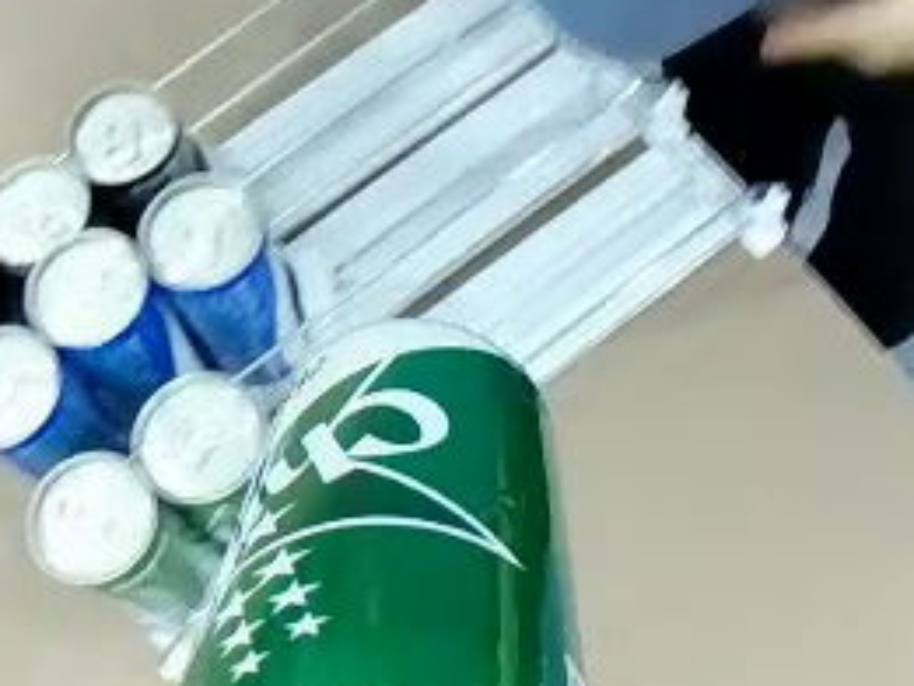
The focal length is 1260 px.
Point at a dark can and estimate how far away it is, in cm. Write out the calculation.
Pixel: (131, 148)
Endpoints: (91, 184), (170, 109)
Apparent span = √((170 − 91)² + (184 − 109)²) = 109 px
Physical span ≈ 4.8 cm
Distance from the camera = focal length × physical span ÷ apparent span = 1260 × 4.8 ÷ 109 = 55.5 cm
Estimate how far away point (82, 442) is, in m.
0.537
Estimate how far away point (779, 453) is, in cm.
59.4
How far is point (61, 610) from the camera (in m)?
0.620
